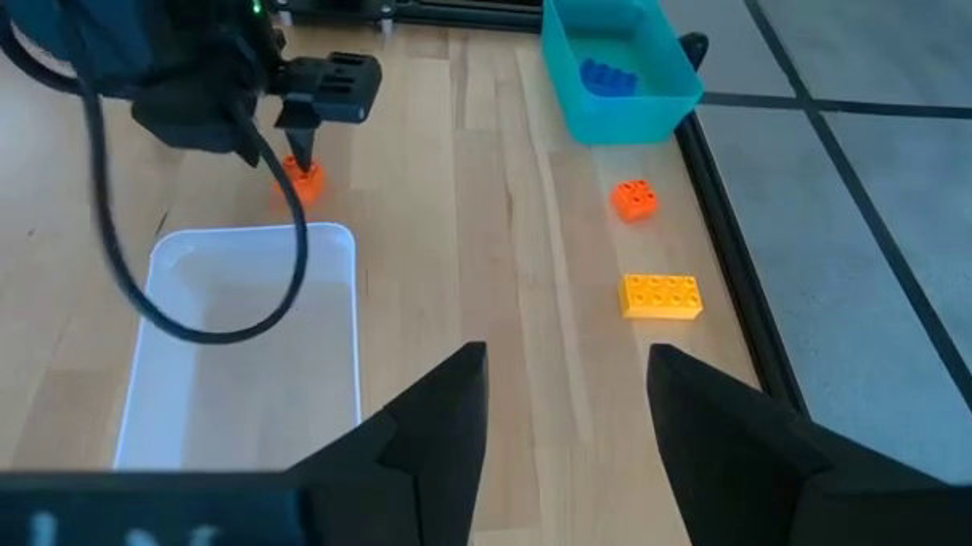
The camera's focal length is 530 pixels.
> How far apart sideways are the gripper tips and the yellow block @ (659,296), and in what direction in cm?
right: 10.9
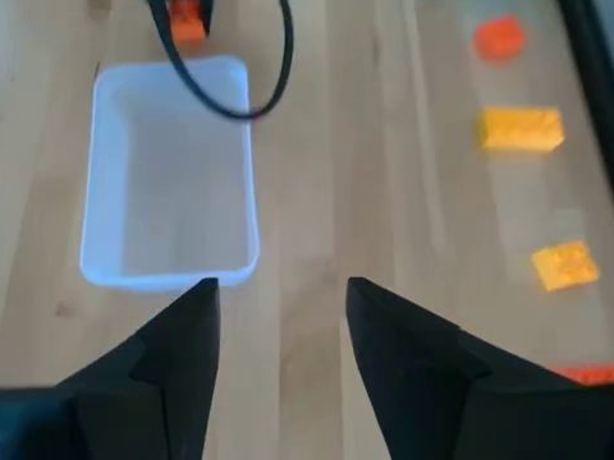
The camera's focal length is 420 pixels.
> How far apart sideways are the gripper tips and the orange block @ (499,33), and in what direction in cm?
right: 23.1
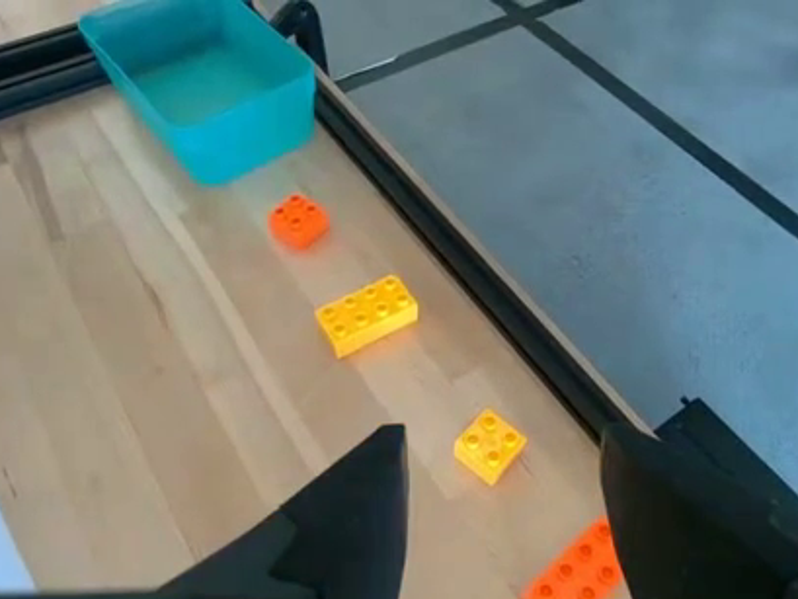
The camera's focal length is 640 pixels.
> How far apart sideways are the gripper tips and the yellow brick @ (379,309), and in what direction in cm?
left: 6.4
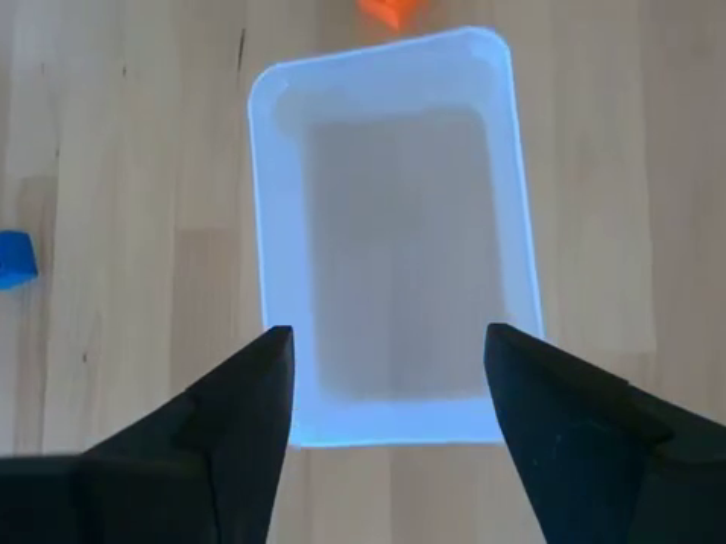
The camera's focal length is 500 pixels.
> How far apart sideways are the gripper tips and the blue block, and in what direction in cm?
left: 24.2
